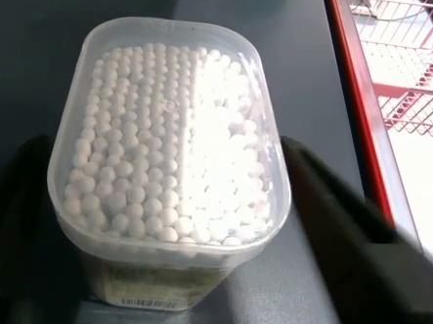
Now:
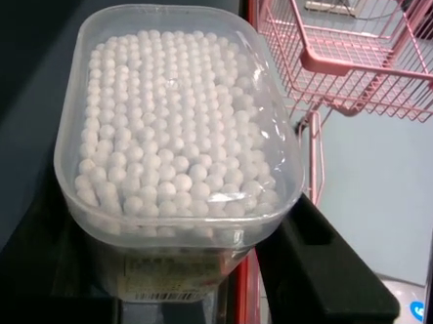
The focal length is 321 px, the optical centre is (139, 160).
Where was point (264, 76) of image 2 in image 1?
moved
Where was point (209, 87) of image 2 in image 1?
moved
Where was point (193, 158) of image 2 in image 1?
moved
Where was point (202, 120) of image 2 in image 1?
moved
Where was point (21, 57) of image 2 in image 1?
hidden
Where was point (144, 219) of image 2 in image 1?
moved
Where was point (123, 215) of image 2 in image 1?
moved
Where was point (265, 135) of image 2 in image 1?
moved
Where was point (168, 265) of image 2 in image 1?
on the gripper
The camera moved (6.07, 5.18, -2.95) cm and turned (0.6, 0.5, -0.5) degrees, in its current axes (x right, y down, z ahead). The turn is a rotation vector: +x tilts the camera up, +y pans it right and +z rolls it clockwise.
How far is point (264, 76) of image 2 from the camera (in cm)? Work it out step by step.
Match in image 1: it moved, so can't triangulate
Estimated depth ≈ 11.1 cm
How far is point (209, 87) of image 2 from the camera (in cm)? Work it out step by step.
Match in image 1: it moved, so can't triangulate
Estimated depth ≈ 10.4 cm
